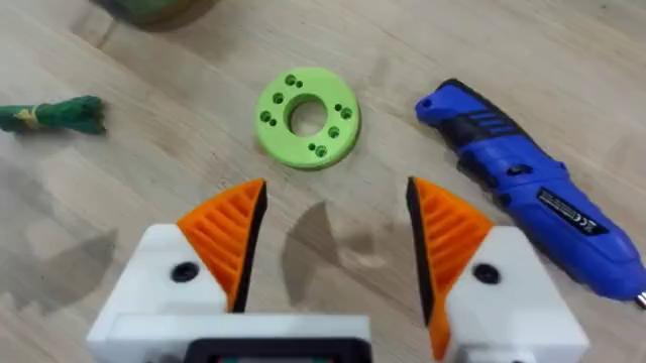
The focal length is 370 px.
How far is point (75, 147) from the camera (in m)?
0.351
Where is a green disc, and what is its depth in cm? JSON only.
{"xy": [307, 115], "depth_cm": 33.1}
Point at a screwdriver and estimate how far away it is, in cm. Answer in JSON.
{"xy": [530, 197], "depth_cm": 26.4}
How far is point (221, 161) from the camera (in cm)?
33.4
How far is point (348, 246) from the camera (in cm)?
31.1
